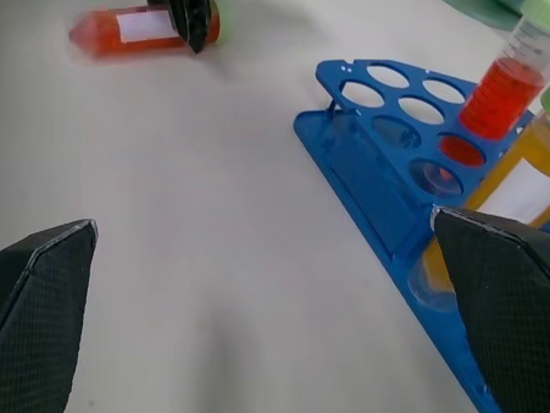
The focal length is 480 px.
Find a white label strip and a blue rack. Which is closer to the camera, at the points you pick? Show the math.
White label strip: pixel (526, 192), depth ≈ 17.7 cm
Blue rack: pixel (379, 158), depth ≈ 23.9 cm
Comparison: 17.7 < 23.9
Closer: white label strip
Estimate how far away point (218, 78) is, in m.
0.33
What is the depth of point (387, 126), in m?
0.26
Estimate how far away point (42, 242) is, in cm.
7.8
